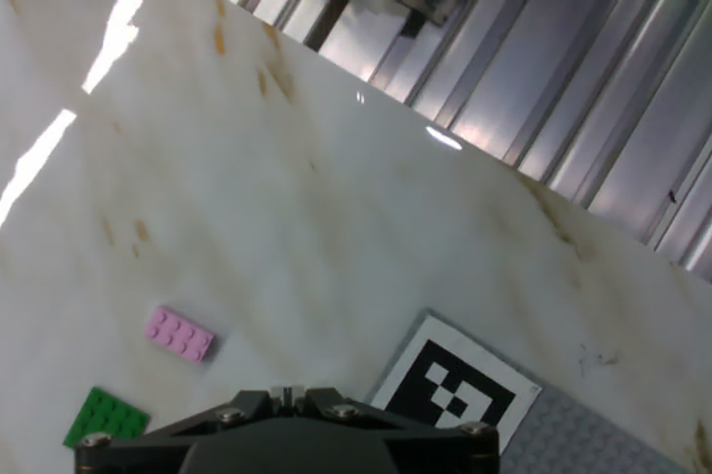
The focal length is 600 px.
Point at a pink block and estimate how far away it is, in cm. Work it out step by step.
Pixel: (181, 335)
Opposite edges: (151, 319), (206, 350)
Apparent span = √((206 - 151)² + (350 - 319)²) = 63 px
Actual span ≈ 3.1 cm
Distance = focal length · actual span / apparent span = 600 · 3.1 / 63 = 29.5 cm
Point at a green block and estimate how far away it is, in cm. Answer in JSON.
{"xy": [107, 417], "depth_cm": 29.9}
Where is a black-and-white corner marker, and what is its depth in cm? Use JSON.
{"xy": [454, 384], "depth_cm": 29.6}
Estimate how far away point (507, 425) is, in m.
0.294
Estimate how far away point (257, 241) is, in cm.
30.5
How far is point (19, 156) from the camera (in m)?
0.311
